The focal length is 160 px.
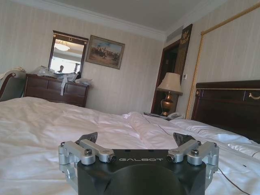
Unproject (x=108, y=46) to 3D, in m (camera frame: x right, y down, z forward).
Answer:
(-0.503, -1.197, 3.714)

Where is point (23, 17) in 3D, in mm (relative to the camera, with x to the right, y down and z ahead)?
(-2262, -1680, 3317)

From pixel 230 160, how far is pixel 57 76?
3.170 meters

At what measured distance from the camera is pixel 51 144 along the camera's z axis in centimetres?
64.6

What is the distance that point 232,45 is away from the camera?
1.847 m

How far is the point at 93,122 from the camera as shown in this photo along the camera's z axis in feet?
3.916

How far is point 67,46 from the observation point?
3.497 meters

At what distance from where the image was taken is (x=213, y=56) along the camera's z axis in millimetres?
2144

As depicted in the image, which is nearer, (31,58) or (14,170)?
(14,170)

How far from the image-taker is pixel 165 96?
3865 mm

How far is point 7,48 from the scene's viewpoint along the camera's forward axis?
10.783 feet

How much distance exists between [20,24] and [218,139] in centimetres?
410.9

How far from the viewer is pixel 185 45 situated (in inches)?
114.02

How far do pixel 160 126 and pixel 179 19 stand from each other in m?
2.860

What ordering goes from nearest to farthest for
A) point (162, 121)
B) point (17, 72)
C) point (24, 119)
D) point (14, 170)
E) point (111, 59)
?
point (14, 170), point (24, 119), point (162, 121), point (17, 72), point (111, 59)

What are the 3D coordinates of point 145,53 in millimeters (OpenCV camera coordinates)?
(389, -1079, 3921)

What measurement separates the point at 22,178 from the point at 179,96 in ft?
8.763

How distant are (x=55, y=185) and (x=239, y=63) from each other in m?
1.979

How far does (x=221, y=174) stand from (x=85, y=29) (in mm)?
3793

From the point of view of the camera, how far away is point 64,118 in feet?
3.641

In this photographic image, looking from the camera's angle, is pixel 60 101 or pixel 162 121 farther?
pixel 60 101

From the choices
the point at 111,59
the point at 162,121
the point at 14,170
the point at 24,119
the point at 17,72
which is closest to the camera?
the point at 14,170

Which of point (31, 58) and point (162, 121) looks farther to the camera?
point (31, 58)
